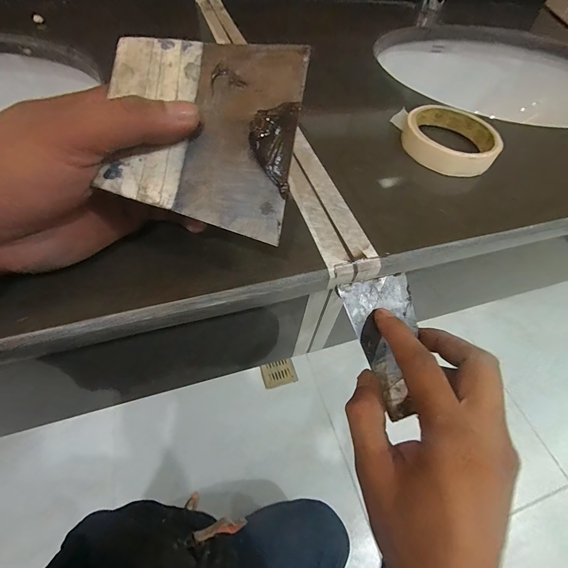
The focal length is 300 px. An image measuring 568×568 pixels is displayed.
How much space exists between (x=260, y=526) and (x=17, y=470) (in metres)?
0.638

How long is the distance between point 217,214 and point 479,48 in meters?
0.736

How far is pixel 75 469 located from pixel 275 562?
23.53 inches

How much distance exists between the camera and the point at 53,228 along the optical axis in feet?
0.495

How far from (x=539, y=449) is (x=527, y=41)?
3.428 feet

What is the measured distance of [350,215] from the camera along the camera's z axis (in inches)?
9.13

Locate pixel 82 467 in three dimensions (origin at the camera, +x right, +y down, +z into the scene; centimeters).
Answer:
(-52.2, 47.6, 77.2)

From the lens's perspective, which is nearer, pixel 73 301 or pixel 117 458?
pixel 73 301

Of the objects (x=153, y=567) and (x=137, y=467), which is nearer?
(x=153, y=567)

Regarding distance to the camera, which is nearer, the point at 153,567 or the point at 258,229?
the point at 258,229

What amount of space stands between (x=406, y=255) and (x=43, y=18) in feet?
1.807

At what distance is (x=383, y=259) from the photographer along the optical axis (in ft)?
0.694

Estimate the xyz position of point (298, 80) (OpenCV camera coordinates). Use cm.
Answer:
(0.8, -11.1, 16.1)

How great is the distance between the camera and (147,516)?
1.194 ft

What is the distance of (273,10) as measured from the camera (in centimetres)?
57.5

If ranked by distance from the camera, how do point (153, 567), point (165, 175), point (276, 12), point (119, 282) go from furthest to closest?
point (276, 12)
point (153, 567)
point (119, 282)
point (165, 175)

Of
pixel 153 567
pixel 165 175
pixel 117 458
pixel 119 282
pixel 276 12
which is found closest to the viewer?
pixel 165 175

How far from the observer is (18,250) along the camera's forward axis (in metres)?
0.147

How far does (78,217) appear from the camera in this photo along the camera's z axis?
0.158 metres

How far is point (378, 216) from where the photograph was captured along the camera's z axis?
2.110 ft

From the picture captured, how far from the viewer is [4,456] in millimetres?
718

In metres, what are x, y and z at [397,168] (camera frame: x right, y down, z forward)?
(0.223, -0.226, 0.584)

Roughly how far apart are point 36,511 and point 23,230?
948 mm
